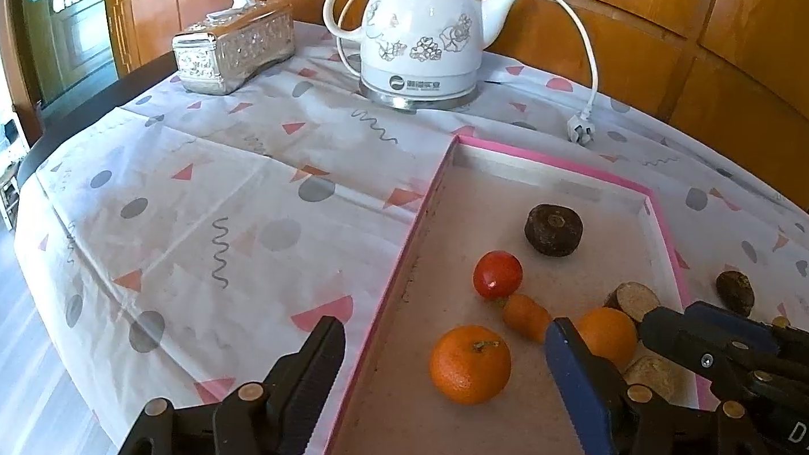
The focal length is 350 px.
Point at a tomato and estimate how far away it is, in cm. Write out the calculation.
Pixel: (498, 271)
Edge pixels: (479, 293), (515, 257)
Apparent size = sqrt((515 - 479)**2 + (293 - 257)**2) = 51 px
True size ~ 3.0 cm
Depth = focal length * true size / apparent size = 350 * 3.0 / 51 = 20.6 cm
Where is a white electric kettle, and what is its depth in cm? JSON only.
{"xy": [425, 31], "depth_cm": 32.2}
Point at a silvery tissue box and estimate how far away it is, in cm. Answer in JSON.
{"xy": [225, 48], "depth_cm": 35.1}
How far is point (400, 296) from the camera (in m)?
0.197
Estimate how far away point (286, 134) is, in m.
0.322
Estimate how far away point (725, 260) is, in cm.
28.1
